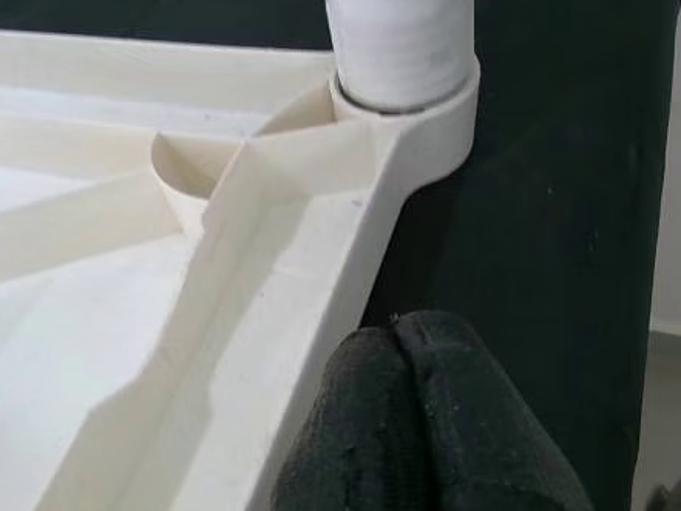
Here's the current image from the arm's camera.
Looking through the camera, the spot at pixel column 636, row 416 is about 197 mm away.
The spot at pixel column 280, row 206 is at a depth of 247 mm.
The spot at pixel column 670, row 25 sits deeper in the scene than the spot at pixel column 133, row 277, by 54 mm.
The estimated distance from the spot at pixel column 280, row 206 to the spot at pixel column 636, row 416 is 147 mm.
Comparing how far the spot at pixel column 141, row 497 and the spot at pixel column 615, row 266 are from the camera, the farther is the spot at pixel column 615, row 266.
